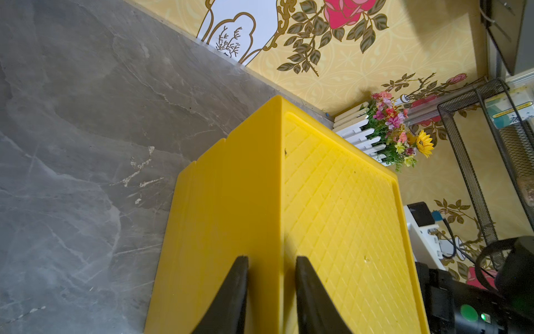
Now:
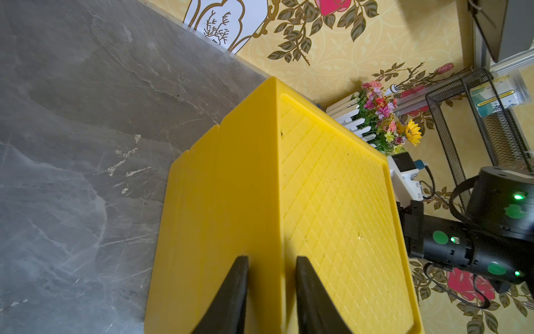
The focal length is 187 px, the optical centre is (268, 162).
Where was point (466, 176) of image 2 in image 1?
[483, 192]
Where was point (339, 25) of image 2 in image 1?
[348, 38]
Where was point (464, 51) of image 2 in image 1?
[478, 61]
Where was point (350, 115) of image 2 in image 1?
[359, 125]
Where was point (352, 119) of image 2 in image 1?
[361, 129]
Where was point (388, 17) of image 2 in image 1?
[398, 30]
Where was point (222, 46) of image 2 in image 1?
[233, 58]
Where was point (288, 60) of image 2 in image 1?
[297, 71]
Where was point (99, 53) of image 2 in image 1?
[119, 69]
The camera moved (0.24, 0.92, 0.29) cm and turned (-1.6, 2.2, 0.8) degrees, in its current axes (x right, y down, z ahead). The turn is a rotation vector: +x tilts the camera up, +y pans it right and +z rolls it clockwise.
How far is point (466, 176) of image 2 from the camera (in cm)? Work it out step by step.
Same point in image 1: (483, 192)
Lens distortion: small
Corrected for the turn = (483, 192) rotated by (1.6, -2.2, -0.8) degrees = (467, 183)
Parallax in y = 183 - 176 = 7 px, too small to triangulate
Depth by eye ≈ 55.8 cm
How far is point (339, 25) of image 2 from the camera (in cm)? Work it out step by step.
Same point in image 1: (348, 38)
Lens distortion: small, but non-square pixels can throw off triangulation
Depth by eye ≈ 39.3 cm
